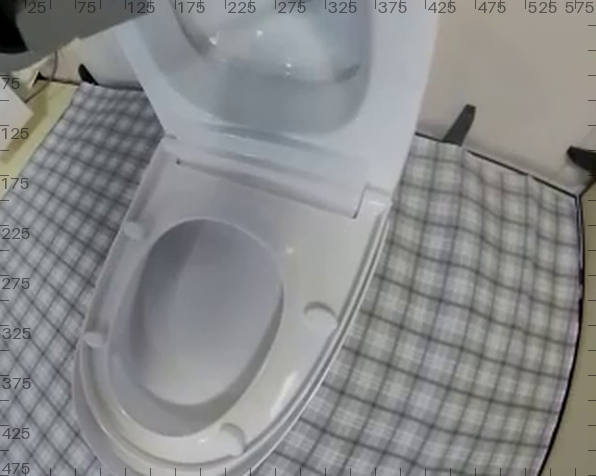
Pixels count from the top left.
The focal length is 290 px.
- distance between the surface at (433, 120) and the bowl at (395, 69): 26.9 inches
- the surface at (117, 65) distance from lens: 33.6 inches
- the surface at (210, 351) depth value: 17.0 inches
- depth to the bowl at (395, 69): 9.1 inches
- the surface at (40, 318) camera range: 24.1 inches
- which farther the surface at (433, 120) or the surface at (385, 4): The surface at (433, 120)
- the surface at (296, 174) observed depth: 15.8 inches
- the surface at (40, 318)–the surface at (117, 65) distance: 39.5 inches
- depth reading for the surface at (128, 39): 9.9 inches
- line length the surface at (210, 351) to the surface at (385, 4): 18.2 inches
